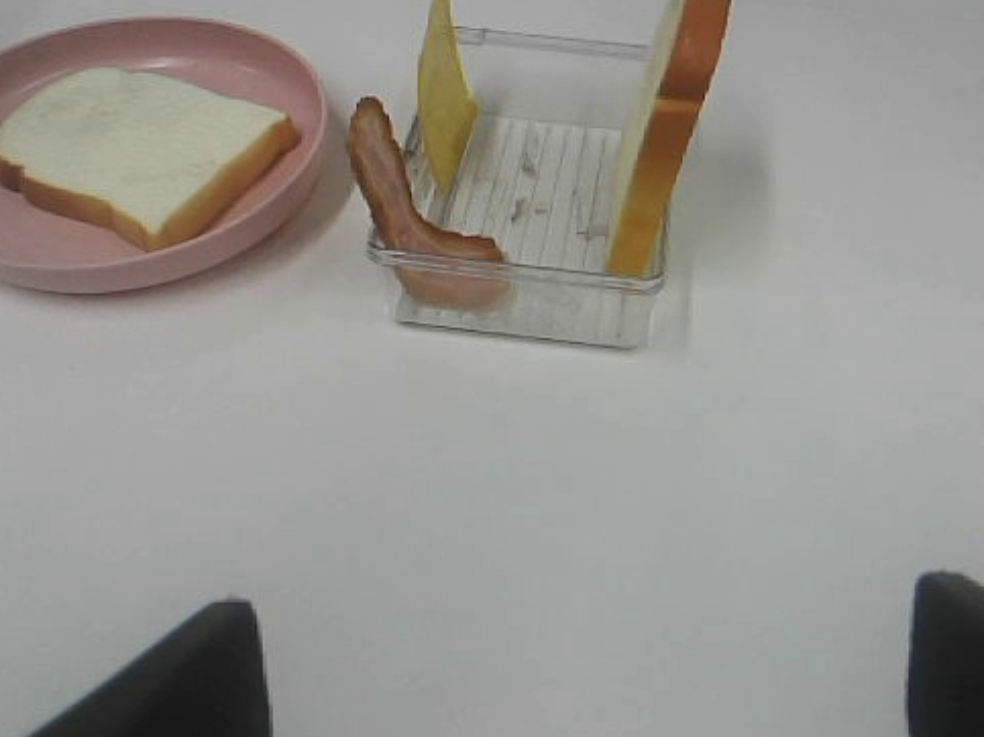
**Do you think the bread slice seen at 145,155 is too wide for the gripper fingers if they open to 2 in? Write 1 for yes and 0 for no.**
1

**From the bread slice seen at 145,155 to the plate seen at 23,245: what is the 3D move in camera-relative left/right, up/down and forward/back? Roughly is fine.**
2 in to the left / 2 in down / 1 in back

